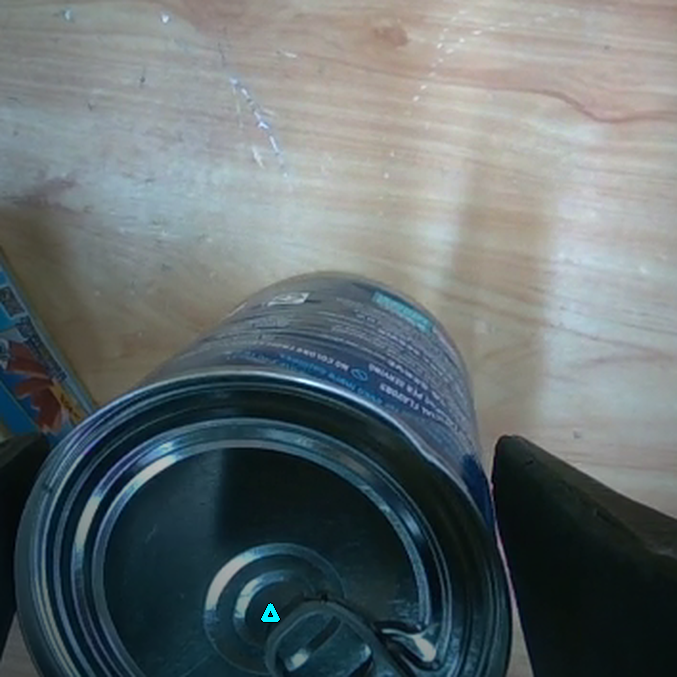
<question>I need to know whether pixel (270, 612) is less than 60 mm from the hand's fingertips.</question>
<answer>Yes</answer>
